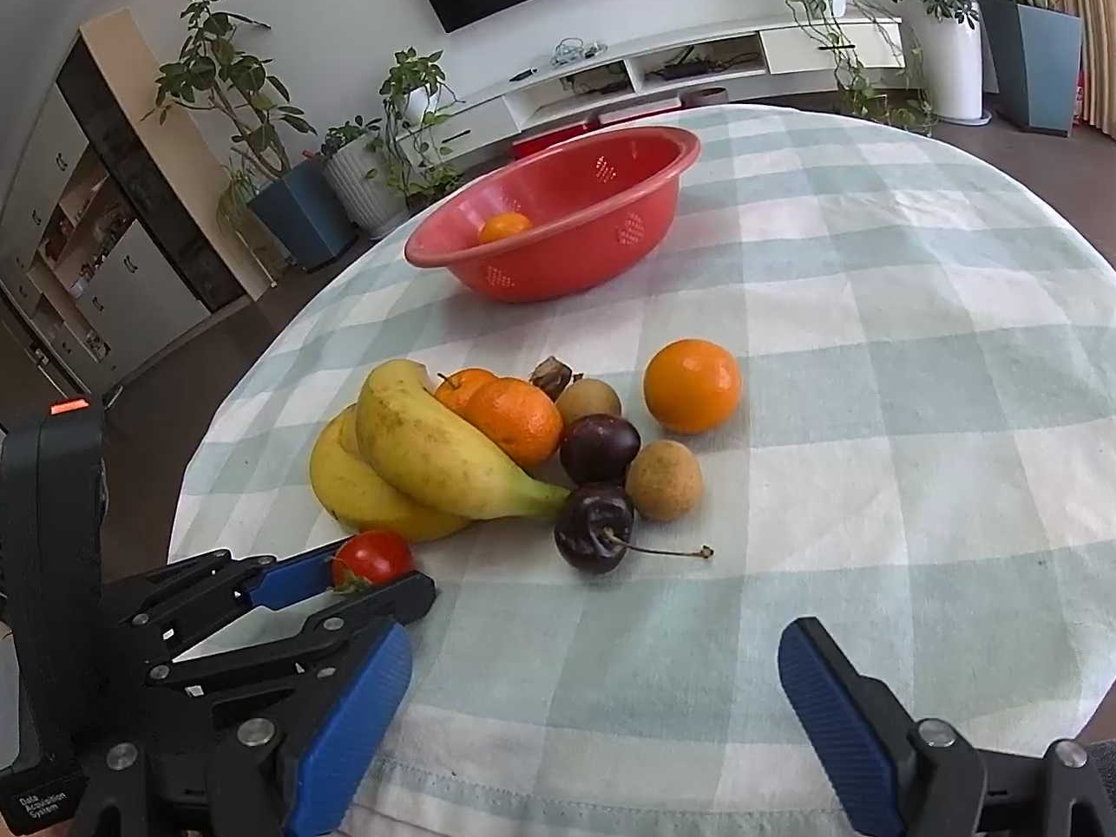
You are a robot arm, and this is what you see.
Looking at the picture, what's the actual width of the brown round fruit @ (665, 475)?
2.5cm

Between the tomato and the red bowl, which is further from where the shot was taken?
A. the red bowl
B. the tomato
A. the red bowl

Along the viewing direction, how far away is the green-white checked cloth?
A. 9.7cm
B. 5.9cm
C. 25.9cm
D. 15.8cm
D. 15.8cm

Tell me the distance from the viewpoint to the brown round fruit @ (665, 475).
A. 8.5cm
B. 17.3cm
B. 17.3cm

